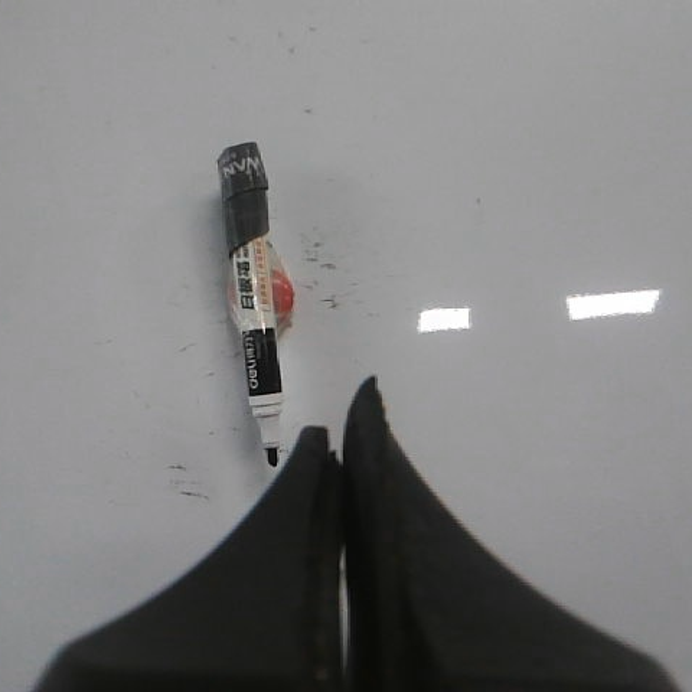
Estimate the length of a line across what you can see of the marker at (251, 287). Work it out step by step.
Physical size ~ 13.5 cm
Endpoints: (240, 145), (265, 452)
Apparent size = sqrt((265 - 240)**2 + (452 - 145)**2) = 308 px
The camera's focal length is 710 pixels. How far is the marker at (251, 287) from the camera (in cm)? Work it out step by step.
Distance = focal length * physical size / apparent size = 710 * 13.5 / 308 = 31.1 cm
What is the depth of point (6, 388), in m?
0.33
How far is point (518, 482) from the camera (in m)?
0.32
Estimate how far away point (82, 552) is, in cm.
32.2
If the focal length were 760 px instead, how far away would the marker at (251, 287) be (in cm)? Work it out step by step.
Distance = focal length * physical size / apparent size = 760 * 13.5 / 308 = 33.3 cm
